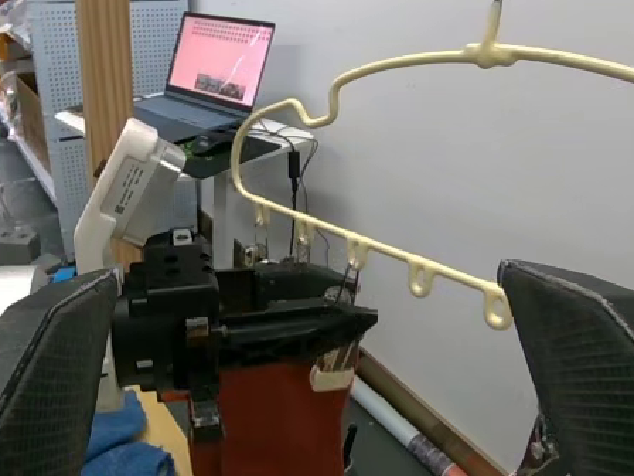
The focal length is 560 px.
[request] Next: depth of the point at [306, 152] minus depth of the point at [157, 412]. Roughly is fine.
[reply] How much farther the point at [306, 152] is than the point at [157, 412] from the camera: 744 mm.
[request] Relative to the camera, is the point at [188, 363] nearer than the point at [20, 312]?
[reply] No.
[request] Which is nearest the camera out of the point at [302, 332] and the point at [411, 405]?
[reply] Between the point at [411, 405] and the point at [302, 332], the nearer to the camera turns out to be the point at [302, 332].
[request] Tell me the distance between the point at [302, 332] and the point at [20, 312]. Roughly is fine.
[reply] In the real scene, the point at [302, 332] and the point at [20, 312] are separated by 164 mm, point to point.
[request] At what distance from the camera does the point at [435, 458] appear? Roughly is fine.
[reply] The z-distance from the camera to the point at [435, 458] is 1169 mm.
